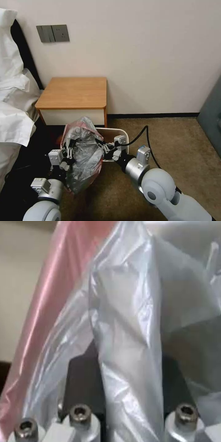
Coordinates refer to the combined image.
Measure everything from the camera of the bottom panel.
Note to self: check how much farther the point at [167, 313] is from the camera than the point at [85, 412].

It's 2.8 cm deeper.

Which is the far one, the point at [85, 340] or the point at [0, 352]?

The point at [0, 352] is more distant.

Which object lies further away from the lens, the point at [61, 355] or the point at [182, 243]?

The more distant is the point at [61, 355].

